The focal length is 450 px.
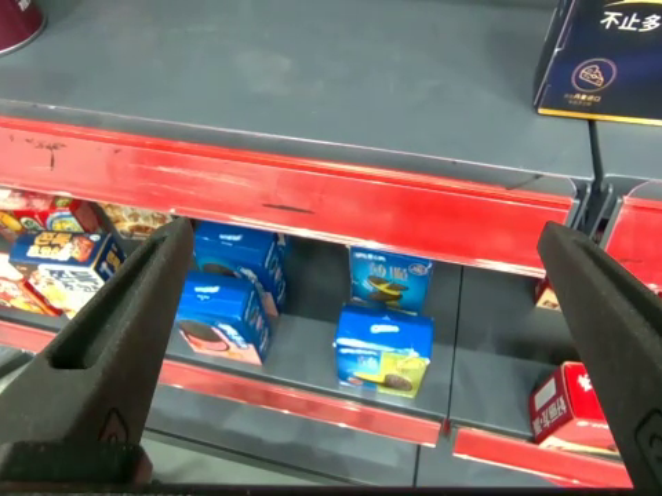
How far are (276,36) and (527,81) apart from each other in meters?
0.147

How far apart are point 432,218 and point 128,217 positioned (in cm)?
56.0

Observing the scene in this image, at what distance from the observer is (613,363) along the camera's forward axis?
0.291ft

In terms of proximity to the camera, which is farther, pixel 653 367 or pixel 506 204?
pixel 506 204

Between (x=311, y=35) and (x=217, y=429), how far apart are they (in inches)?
31.92

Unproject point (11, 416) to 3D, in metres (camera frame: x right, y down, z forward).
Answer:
(-0.046, 0.025, 0.065)

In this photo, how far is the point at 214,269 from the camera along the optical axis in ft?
1.776

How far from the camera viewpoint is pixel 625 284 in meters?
0.094

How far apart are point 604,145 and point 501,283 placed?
1.469 ft

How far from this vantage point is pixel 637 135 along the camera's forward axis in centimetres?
20.3

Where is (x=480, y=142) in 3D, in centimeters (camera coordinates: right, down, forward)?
(6.9, -4.9, 20.7)

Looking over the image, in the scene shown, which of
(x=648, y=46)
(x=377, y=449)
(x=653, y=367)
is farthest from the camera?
(x=377, y=449)

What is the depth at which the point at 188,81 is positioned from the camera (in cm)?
24.8

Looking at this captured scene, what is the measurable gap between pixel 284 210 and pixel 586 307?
158mm

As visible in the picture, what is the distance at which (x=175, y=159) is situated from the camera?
22.8 centimetres

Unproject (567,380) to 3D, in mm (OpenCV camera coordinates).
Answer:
(235, 133, 443)

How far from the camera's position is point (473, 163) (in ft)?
0.649

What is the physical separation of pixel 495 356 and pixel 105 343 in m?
0.563

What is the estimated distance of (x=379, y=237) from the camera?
0.225 metres

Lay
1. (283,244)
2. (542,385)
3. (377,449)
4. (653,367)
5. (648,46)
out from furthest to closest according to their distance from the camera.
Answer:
(377,449), (283,244), (542,385), (648,46), (653,367)

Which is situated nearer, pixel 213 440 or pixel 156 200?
pixel 156 200

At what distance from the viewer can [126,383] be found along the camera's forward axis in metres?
0.081
